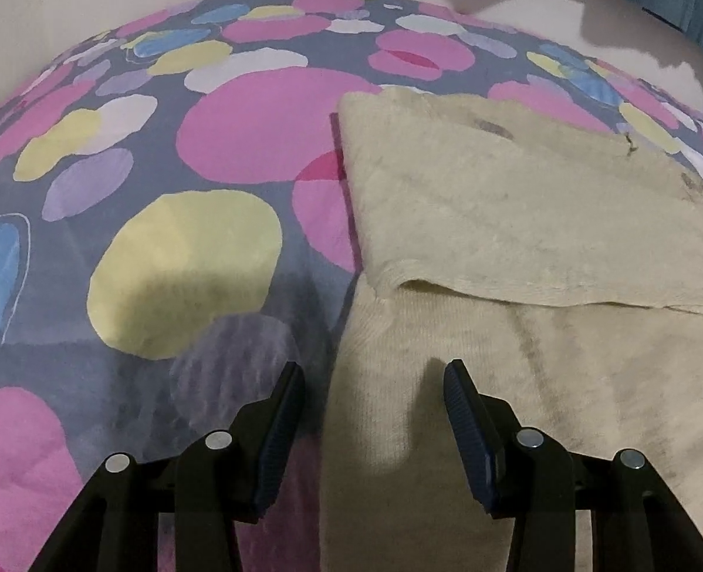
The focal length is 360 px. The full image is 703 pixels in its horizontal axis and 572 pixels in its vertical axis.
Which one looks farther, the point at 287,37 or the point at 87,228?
the point at 287,37

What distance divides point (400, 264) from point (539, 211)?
0.102m

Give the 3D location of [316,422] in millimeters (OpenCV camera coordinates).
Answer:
(-11, 43, 108)

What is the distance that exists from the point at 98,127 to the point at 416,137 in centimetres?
26.4

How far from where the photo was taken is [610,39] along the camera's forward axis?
48.2 cm

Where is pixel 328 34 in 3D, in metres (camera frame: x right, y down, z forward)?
(-0.033, -0.306, 0.361)

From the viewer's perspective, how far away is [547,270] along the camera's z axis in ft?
0.487

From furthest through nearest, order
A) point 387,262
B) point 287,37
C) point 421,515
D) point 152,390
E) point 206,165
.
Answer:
point 287,37, point 206,165, point 387,262, point 152,390, point 421,515

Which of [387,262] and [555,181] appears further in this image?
[555,181]

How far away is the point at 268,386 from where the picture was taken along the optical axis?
114 millimetres

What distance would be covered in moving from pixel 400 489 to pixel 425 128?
0.198m

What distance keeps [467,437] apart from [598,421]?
0.216 ft

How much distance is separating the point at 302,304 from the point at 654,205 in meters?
0.276

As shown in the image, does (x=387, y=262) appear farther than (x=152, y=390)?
Yes

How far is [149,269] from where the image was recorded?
0.144 m

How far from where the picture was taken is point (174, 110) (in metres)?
0.239

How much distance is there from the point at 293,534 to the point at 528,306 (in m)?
0.124

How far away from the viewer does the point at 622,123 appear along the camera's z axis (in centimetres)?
30.9

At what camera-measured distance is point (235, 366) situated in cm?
11.8

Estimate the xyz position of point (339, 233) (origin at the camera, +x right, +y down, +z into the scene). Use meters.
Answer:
(-0.006, -0.024, 0.162)

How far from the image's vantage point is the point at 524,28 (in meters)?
0.520

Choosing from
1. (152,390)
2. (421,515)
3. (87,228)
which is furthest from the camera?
(87,228)

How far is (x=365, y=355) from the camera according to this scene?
0.120 meters
